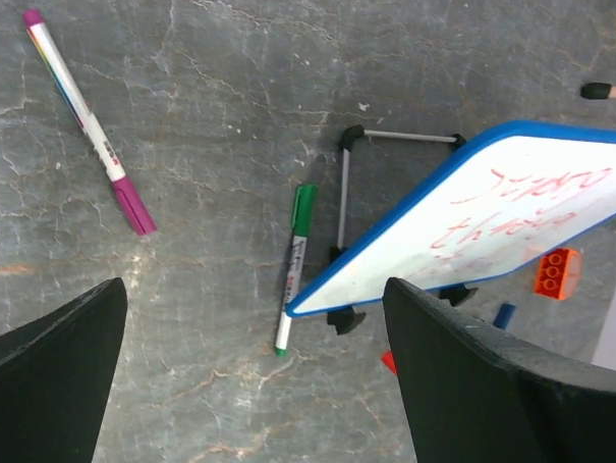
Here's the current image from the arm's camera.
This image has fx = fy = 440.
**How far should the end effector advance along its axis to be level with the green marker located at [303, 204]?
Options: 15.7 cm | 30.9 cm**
15.7 cm

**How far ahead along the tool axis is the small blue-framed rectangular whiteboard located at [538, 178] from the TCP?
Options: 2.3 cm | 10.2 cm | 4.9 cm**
10.2 cm

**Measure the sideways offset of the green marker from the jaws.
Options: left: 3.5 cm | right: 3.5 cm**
right: 3.5 cm

